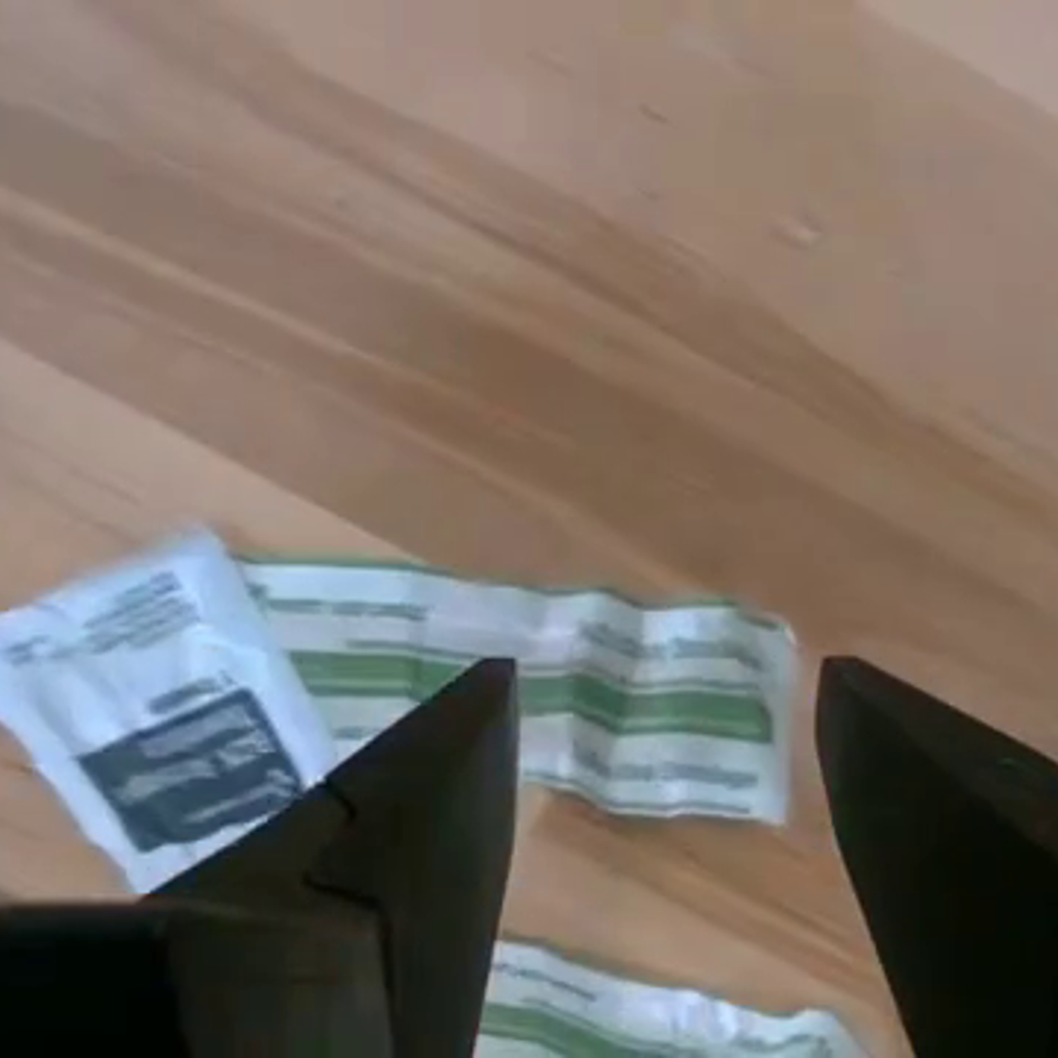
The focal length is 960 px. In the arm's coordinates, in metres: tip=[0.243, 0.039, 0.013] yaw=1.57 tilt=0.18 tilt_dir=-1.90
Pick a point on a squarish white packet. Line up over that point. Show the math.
Squarish white packet: at (133, 674)
Spot straight below the gripper: (695, 604)
Gap right in the picture ≈ -0.086 m
Gap up in the picture ≈ -0.015 m
Picture right, in the arm's axes = (cos(yaw), sin(yaw)) = (cos(1.57), sin(1.57)) = (0.001, 1.000)
Picture up, in the arm's axes = (-sin(yaw), cos(yaw)) = (-1.000, 0.001)
Move = gap right · picture right + gap up · picture up = -0.086 · (0.001, 1.000) + (-0.015) · (-1.000, 0.001) = (0.015, -0.086) m
Target = tip + move = (0.243, 0.039) + (0.015, -0.086) = (0.258, -0.047) m
Distance to move = √(0.015² + (-0.086)²) = 0.087 m
Lined up before the move (within 0.02 m)? 0.087 ≥ 0.02, so no
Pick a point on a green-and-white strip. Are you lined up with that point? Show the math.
Green-and-white strip: at (568, 1012)
Spot straight below the gripper: (695, 604)
Gap right in the picture ≈ -0.018 m
Gap up in the picture ≈ -0.073 m
Picture right, in the arm's axes = (cos(yaw), sin(yaw)) = (cos(1.57), sin(1.57)) = (0.001, 1.000)
Picture up, in the arm's axes = (-sin(yaw), cos(yaw)) = (-1.000, 0.001)
Move = gap right · picture right + gap up · picture up = -0.018 · (0.001, 1.000) + (-0.073) · (-1.000, 0.001) = (0.073, -0.018) m
Target = tip + move = (0.243, 0.039) + (0.073, -0.018) = (0.316, 0.021) m
Distance to move = √(0.073² + (-0.018)²) = 0.075 m
Lined up (within 0.02 m)? 0.075 ≥ 0.02, so no
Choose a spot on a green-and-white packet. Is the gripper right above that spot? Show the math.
Green-and-white packet: at (653, 680)
Spot straight below the gripper: (695, 604)
Gap right in the picture ≈ -0.006 m
Gap up in the picture ≈ -0.012 m
Picture right, in the arm's axes = (cos(yaw), sin(yaw)) = (cos(1.57), sin(1.57)) = (0.001, 1.000)
Picture up, in the arm's axes = (-sin(yaw), cos(yaw)) = (-1.000, 0.001)
Move = gap right · picture right + gap up · picture up = -0.006 · (0.001, 1.000) + (-0.012) · (-1.000, 0.001) = (0.012, -0.006) m
Target = tip + move = (0.243, 0.039) + (0.012, -0.006) = (0.255, 0.033) m
Distance to move = √(0.012² + (-0.006)²) = 0.013 m
Lined up (within 0.02 m)? 0.013 < 0.02, so yes
